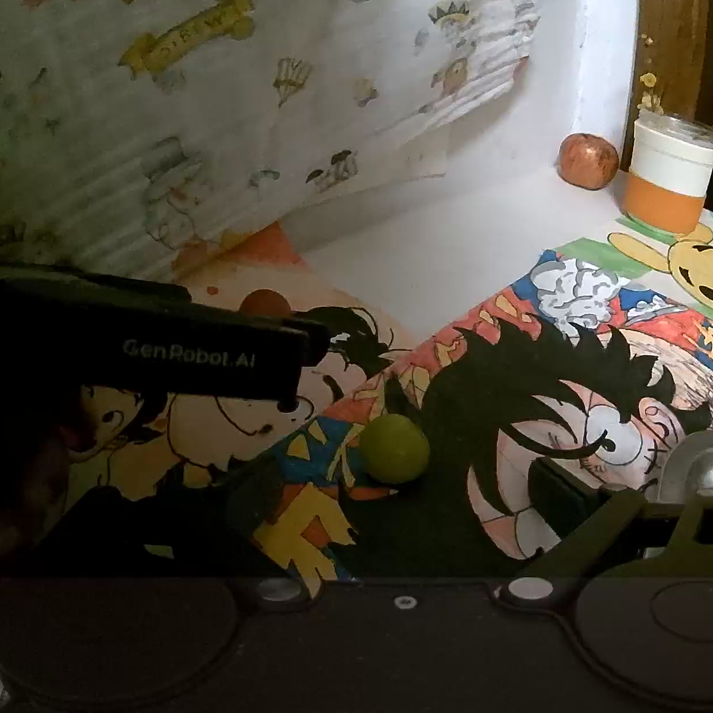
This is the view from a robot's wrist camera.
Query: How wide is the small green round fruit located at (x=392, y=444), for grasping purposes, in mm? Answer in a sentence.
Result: The small green round fruit located at (x=392, y=444) is roughly 25 millimeters across.
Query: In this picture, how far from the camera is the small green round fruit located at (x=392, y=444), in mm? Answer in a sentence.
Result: From where the picture was taken, the small green round fruit located at (x=392, y=444) is about 148 millimeters away.
